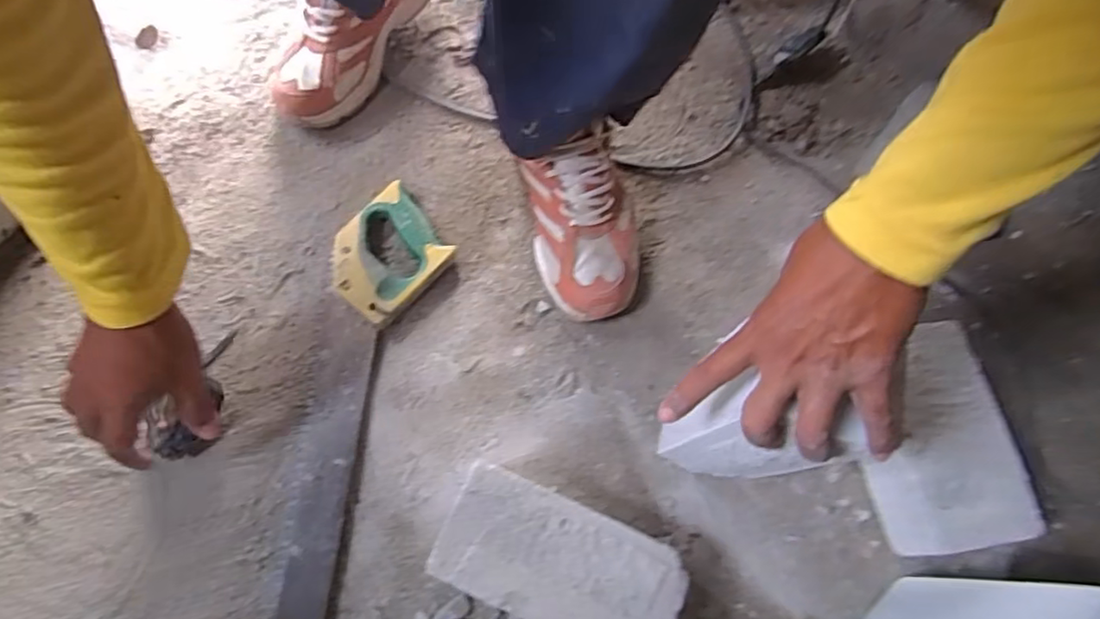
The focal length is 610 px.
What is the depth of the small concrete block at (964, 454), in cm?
57.4
